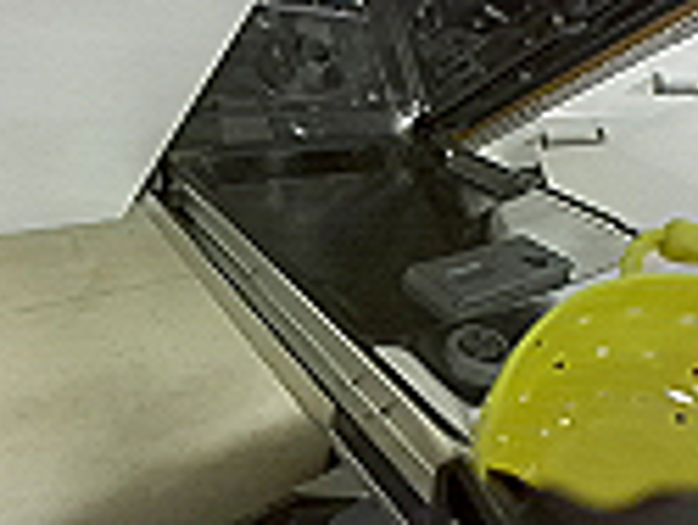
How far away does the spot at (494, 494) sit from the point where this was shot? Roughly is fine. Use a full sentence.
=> From where the picture was taken, the spot at (494, 494) is about 5 inches away.
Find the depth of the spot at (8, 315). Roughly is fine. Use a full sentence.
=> The image puts the spot at (8, 315) at a depth of 32 inches.
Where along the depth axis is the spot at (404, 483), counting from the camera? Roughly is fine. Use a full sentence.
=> The distance between the camera and the spot at (404, 483) comes out to 16 inches.
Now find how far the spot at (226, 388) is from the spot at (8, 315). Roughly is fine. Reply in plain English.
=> Straight-line distance, the spot at (8, 315) to the spot at (226, 388): 14 inches.
